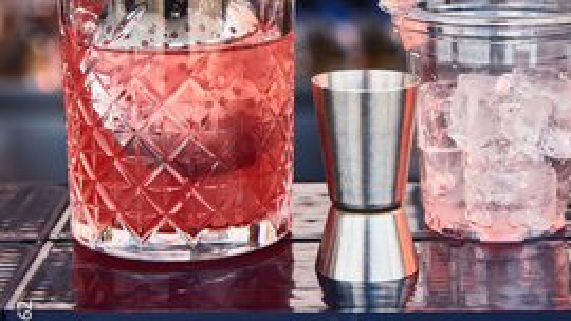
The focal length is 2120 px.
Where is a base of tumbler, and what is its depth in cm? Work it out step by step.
Pixel: (180, 241)
Endpoints: (77, 241), (288, 233)
Size in the image = √((288 − 77)² + (241 − 233)²) = 211 px
Real size ≈ 8.0 cm
Depth = focal length × real size / size in the image = 2120 × 8.0 / 211 = 80.4 cm
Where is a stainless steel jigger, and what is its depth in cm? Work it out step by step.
Pixel: (366, 174)
Endpoints: (364, 70), (366, 281)
Size in the image = √((366 − 364)² + (281 − 70)²) = 211 px
Real size ≈ 7.7 cm
Depth = focal length × real size / size in the image = 2120 × 7.7 / 211 = 77.4 cm
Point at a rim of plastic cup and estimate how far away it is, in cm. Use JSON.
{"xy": [498, 11], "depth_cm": 87.8}
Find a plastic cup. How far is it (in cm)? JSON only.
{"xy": [498, 100], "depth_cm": 80.7}
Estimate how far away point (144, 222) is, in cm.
79.8
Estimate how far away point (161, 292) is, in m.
0.780
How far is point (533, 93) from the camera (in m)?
0.810
